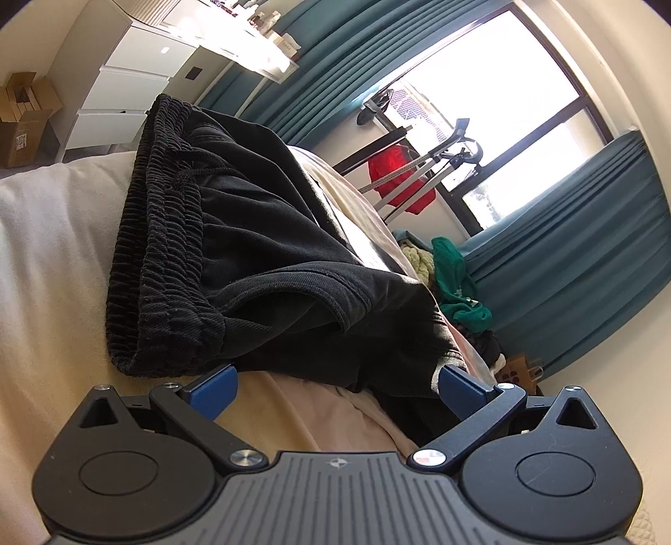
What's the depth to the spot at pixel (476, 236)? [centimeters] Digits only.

176.7

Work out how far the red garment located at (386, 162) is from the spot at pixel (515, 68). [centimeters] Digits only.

132.3

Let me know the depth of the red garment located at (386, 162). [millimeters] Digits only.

1341

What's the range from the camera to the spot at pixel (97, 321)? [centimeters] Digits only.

14.1

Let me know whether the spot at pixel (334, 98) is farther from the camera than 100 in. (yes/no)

no

